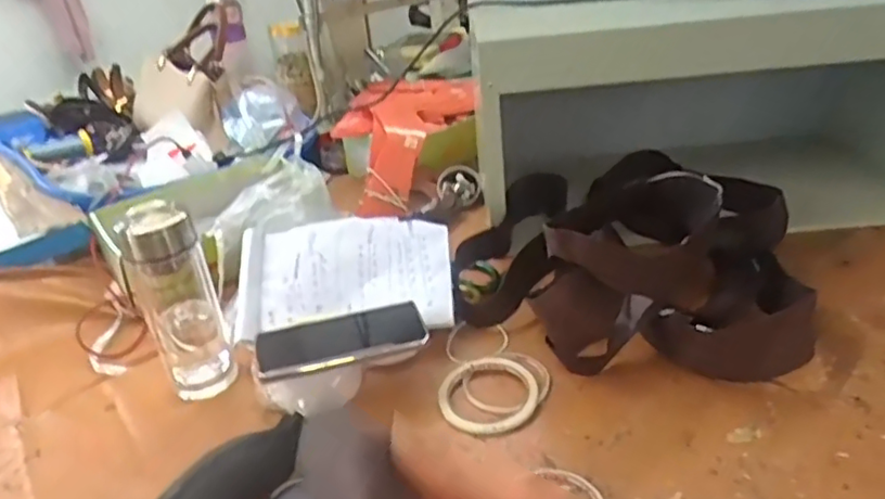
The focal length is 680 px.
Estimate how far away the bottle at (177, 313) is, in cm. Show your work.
Edges: (144, 203), (209, 398)
True size ≈ 20.6 cm
Apparent size = sqrt((209 - 144)^2 + (398 - 203)^2) = 206 px
Depth = focal length * true size / apparent size = 680 * 20.6 / 206 = 68.0 cm
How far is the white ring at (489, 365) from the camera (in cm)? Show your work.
Edges: (438, 396), (539, 396)
True size ≈ 9.7 cm
Apparent size = 539 - 438 = 101 px
Depth = focal length * true size / apparent size = 680 * 9.7 / 101 = 65.3 cm
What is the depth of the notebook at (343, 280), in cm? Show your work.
Edges: (238, 284), (450, 269)
True size ≈ 23.7 cm
Apparent size = sqrt((450 - 238)^2 + (284 - 269)^2) = 213 px
Depth = focal length * true size / apparent size = 680 * 23.7 / 213 = 75.7 cm
